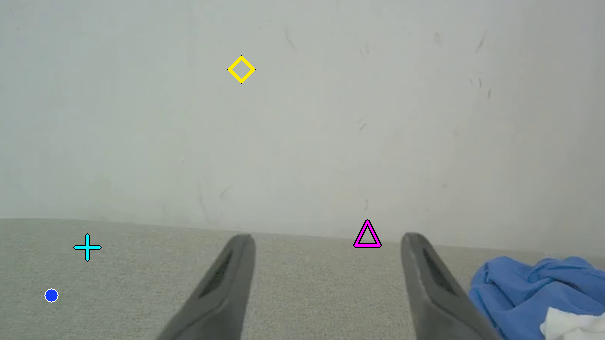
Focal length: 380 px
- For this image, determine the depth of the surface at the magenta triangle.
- 25.0 inches
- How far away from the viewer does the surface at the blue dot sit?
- 13.1 inches
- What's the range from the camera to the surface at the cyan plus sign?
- 16.3 inches
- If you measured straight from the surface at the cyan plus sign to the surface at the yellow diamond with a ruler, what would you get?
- 11.3 inches
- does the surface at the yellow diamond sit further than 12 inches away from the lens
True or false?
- True
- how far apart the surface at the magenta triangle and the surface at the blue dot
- 17.3 inches
